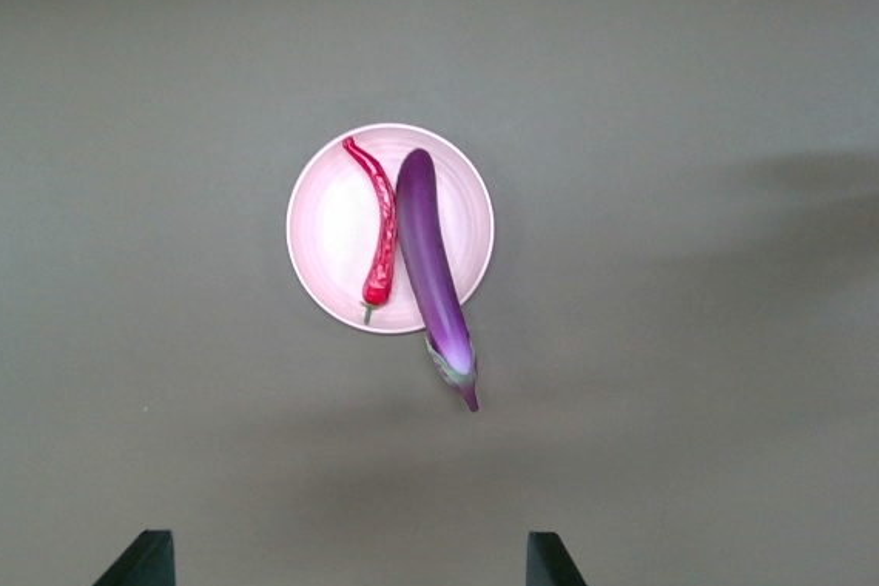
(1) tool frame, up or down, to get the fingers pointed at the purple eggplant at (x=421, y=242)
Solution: Go up.
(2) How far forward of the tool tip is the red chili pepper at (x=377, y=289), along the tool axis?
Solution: About 0.417 m along the axis.
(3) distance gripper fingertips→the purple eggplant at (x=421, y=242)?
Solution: Approximately 0.393 m.
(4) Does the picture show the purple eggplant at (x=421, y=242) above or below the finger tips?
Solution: In the picture, the purple eggplant at (x=421, y=242) is above the finger tips.
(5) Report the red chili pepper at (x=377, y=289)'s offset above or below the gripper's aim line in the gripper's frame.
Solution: Shift 0.055 m up.
